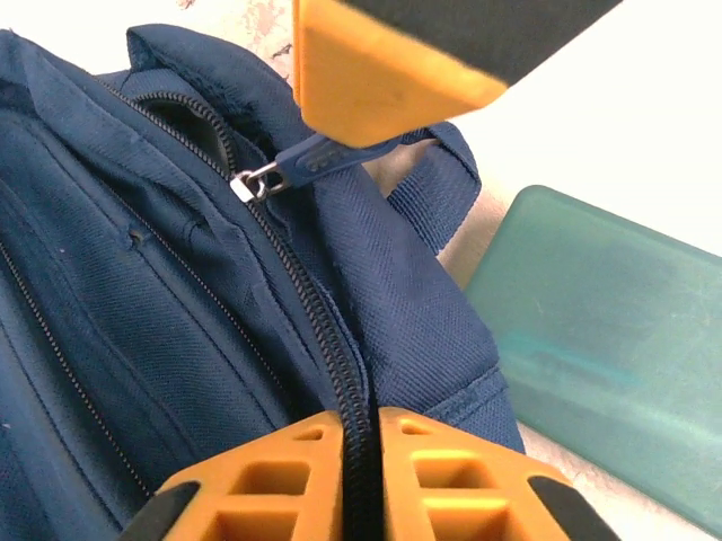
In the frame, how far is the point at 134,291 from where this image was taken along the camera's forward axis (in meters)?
0.157

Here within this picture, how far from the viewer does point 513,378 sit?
13.5 centimetres

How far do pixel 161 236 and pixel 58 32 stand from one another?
0.190 meters

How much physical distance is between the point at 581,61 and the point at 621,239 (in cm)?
8.1

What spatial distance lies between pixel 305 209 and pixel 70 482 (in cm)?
12.2

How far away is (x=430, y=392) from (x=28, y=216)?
17.0cm

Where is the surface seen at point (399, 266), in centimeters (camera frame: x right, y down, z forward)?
(1.1, -0.1, 11.2)

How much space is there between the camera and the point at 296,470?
7.2 centimetres

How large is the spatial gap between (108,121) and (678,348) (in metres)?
0.191

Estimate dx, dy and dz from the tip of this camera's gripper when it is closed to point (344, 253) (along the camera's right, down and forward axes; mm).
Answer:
(-5, -39, 17)

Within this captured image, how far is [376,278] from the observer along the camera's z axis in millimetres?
108

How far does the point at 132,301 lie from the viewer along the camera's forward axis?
0.514 feet

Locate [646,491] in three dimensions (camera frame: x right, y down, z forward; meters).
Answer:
(0.081, 0.062, 0.122)

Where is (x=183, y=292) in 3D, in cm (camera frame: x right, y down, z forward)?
(-6.1, 0.8, 15.4)

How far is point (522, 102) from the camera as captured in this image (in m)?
0.173

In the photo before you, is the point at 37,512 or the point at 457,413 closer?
the point at 457,413

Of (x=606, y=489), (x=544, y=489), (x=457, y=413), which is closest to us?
(x=544, y=489)

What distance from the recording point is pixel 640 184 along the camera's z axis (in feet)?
0.509

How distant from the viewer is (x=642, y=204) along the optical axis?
6.03 inches

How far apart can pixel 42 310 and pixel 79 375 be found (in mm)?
30

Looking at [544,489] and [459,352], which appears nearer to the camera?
[544,489]

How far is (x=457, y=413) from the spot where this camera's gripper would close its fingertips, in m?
0.022

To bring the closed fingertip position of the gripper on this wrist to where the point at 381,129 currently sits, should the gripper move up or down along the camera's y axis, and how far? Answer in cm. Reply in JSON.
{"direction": "up", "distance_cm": 5.8}

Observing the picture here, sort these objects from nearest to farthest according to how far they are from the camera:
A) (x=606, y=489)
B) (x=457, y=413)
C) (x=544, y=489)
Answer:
(x=544, y=489)
(x=457, y=413)
(x=606, y=489)

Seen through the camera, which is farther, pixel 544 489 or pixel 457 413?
pixel 457 413

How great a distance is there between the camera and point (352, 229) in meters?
0.113

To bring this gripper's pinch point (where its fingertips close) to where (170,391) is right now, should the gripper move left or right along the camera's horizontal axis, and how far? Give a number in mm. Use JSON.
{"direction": "left", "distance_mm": 66}
